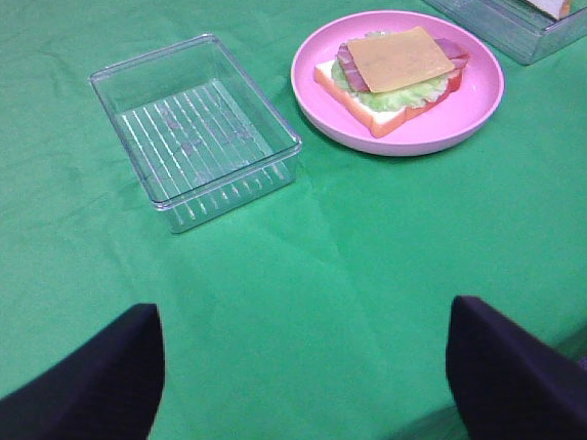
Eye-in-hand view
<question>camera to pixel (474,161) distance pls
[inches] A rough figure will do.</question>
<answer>18 inches.</answer>
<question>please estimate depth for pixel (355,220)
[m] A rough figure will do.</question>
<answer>0.43 metres.</answer>
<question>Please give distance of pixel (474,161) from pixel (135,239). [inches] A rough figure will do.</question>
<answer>12 inches.</answer>
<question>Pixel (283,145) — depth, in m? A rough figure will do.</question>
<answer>0.46 metres.</answer>
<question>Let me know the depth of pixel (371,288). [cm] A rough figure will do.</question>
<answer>40 centimetres.</answer>
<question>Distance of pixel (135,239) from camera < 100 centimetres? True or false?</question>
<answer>True.</answer>
